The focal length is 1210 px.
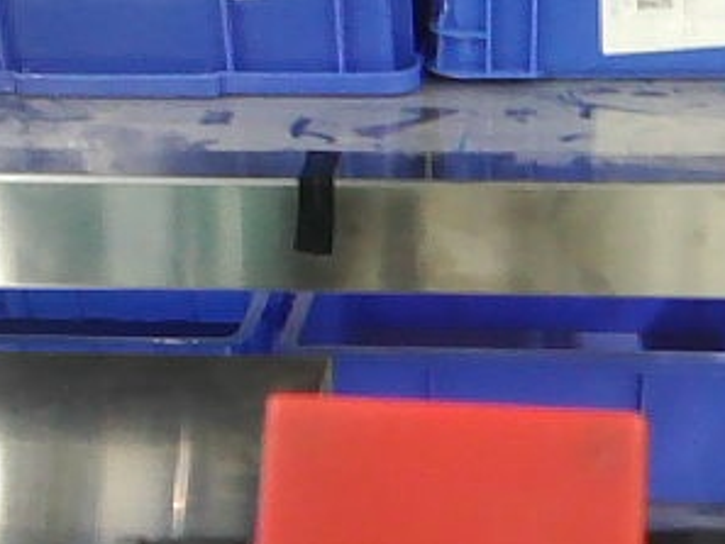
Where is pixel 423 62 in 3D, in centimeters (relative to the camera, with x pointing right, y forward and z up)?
(3.7, 73.6, 12.8)

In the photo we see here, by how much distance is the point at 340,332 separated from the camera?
132.8 centimetres

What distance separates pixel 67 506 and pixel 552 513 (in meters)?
0.443

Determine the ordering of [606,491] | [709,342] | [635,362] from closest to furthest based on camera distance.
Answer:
[606,491] < [635,362] < [709,342]

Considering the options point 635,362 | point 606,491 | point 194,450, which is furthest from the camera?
point 635,362

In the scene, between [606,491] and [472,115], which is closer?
[606,491]

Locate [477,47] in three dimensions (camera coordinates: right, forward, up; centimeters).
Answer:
(6.8, 70.9, 13.3)

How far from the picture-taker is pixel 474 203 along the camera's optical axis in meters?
0.543

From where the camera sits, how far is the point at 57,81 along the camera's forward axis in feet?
2.373

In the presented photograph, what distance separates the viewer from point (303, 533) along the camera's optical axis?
104 millimetres

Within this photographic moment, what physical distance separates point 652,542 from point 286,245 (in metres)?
0.465

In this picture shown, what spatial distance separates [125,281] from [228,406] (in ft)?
0.255

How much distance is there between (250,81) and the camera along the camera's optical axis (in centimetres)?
71.3

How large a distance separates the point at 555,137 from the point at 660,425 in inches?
19.98

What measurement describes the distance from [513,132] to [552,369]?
0.453m

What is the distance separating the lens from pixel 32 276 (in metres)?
0.589

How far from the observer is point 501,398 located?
3.517 ft

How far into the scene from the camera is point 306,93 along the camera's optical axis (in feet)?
2.343

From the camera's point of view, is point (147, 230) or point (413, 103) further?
point (413, 103)

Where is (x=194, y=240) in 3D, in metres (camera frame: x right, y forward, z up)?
(-0.078, 0.570, 0.015)

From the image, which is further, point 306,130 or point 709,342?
point 709,342

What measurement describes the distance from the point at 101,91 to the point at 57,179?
171 mm

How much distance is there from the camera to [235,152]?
58.6 centimetres
